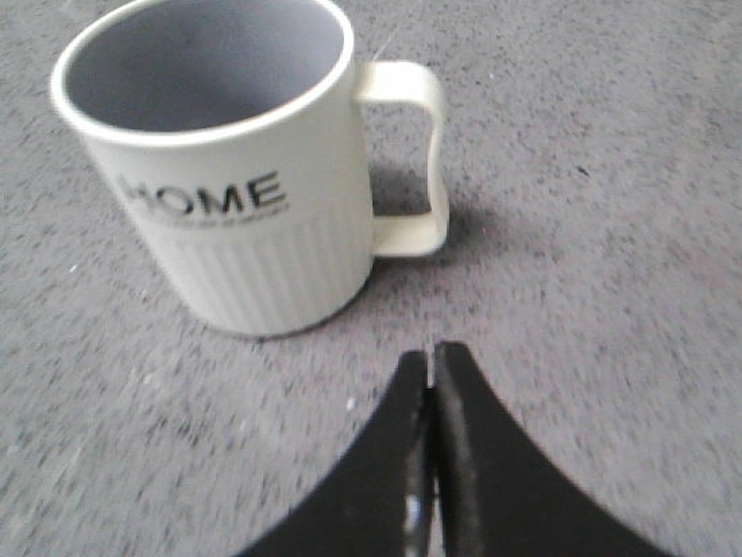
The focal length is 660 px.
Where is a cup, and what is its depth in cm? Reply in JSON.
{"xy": [211, 97], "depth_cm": 22.9}
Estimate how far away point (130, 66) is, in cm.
20.3
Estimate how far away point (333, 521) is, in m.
0.066
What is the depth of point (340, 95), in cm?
17.8
